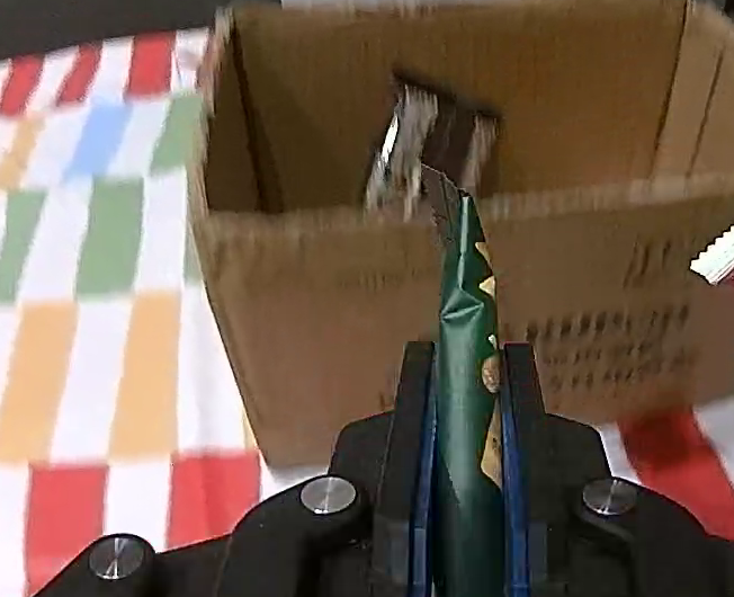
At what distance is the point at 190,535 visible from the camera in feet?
0.93

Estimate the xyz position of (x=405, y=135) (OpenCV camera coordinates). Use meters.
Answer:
(0.017, -0.074, 0.312)

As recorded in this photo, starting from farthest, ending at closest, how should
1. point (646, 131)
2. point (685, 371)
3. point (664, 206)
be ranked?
point (646, 131)
point (685, 371)
point (664, 206)

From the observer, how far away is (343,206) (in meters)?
0.37

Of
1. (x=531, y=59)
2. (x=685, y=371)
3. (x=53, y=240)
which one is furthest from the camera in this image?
(x=53, y=240)

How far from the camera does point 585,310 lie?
0.23 metres

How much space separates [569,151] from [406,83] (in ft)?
0.34

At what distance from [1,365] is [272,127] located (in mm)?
203

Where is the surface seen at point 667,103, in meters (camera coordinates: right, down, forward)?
(0.160, -0.102, 0.334)

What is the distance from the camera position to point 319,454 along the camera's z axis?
11.51 inches

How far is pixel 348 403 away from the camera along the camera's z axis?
0.857 feet

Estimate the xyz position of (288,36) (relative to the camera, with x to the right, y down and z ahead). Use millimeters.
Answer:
(-37, -116, 294)

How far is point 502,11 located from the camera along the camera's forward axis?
292 millimetres

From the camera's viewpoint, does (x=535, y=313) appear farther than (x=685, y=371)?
No

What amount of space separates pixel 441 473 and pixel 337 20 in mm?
243

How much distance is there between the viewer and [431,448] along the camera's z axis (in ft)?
0.33

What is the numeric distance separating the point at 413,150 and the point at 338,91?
0.05 metres

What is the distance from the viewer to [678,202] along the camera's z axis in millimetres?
194

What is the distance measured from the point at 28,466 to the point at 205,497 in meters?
0.09

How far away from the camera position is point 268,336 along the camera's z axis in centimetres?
22.6

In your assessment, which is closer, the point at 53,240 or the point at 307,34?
the point at 307,34

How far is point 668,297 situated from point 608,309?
2.3 cm
